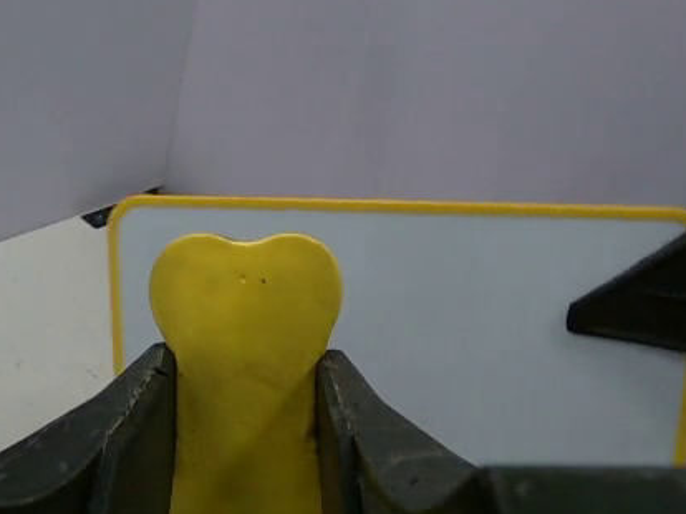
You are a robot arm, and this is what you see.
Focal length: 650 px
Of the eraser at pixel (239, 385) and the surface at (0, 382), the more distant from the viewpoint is the surface at (0, 382).
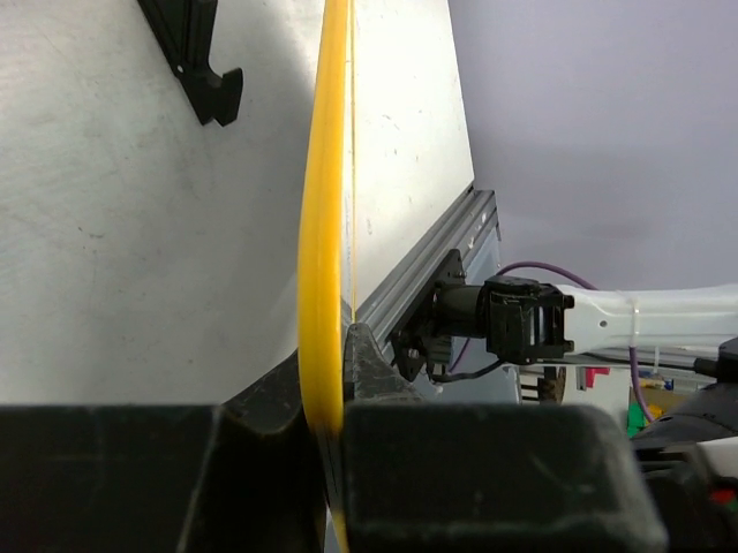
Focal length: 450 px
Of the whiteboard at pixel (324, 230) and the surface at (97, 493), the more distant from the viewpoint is the whiteboard at pixel (324, 230).
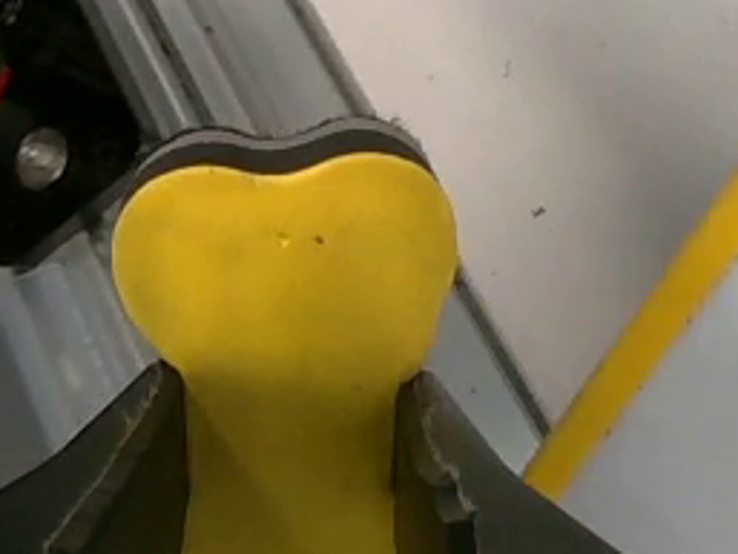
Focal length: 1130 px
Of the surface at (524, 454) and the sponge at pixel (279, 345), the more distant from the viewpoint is the surface at (524, 454).
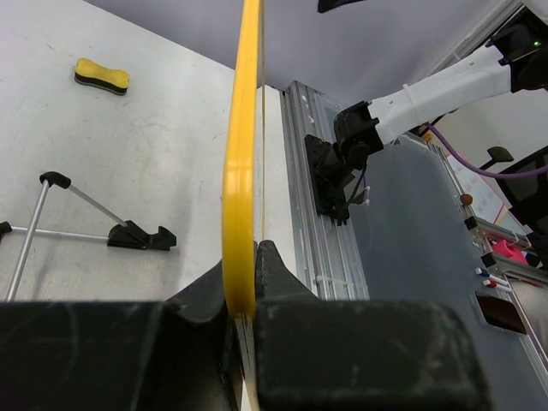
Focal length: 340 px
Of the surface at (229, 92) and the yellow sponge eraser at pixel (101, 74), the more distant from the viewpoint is the surface at (229, 92).
